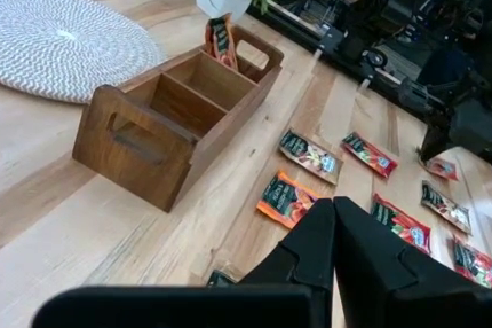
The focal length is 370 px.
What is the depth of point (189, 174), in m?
0.27
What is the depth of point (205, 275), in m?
0.24
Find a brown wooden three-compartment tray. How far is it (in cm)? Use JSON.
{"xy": [163, 123], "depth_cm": 23.5}
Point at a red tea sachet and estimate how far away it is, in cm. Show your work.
Pixel: (371, 155)
Edge pixels: (346, 137), (392, 171)
Apparent size = sqrt((392 - 346)^2 + (171 - 137)^2) = 57 px
True size: about 7.6 cm
Depth = focal length * true size / apparent size = 370 * 7.6 / 57 = 49.3 cm
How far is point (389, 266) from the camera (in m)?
0.07
